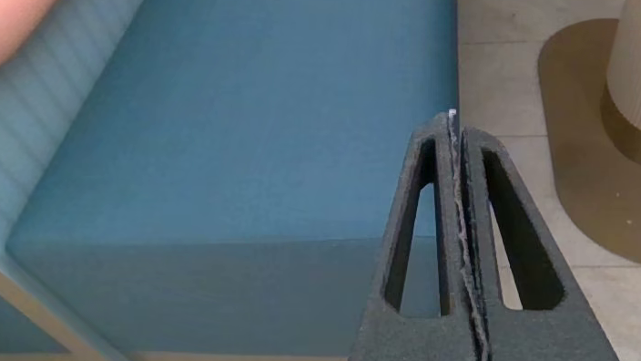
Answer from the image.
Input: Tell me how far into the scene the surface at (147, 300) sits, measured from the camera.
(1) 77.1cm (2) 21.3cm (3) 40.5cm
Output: 1
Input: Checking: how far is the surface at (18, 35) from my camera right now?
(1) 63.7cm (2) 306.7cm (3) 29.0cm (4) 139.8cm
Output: 1
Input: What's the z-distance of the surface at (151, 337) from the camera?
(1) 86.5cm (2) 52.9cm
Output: 1
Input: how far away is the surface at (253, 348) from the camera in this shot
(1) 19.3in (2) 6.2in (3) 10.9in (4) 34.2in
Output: 4
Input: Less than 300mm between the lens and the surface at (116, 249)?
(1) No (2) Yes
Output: 1
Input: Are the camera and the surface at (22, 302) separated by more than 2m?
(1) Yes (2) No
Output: 2
